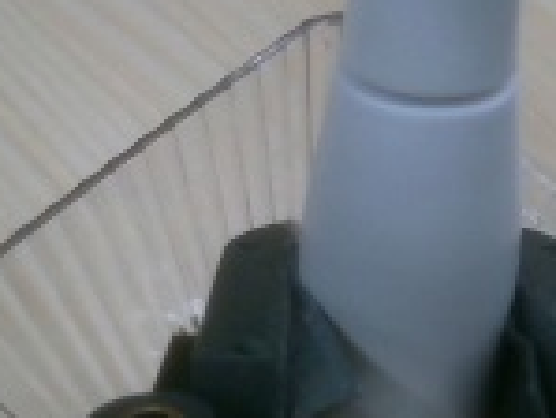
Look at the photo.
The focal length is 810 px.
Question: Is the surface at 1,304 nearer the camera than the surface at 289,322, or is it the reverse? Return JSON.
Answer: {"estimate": "surface at 289,322"}

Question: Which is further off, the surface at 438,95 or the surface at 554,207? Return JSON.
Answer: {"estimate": "surface at 554,207"}

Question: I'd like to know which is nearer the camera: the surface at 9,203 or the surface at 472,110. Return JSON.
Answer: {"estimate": "surface at 472,110"}

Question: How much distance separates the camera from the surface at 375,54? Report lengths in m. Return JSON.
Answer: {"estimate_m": 0.077}

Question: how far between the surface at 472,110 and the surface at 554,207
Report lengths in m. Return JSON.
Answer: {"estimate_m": 0.193}

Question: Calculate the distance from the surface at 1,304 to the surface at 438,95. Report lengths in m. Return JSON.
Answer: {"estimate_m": 0.195}

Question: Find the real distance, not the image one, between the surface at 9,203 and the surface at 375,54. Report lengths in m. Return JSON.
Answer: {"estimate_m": 0.208}

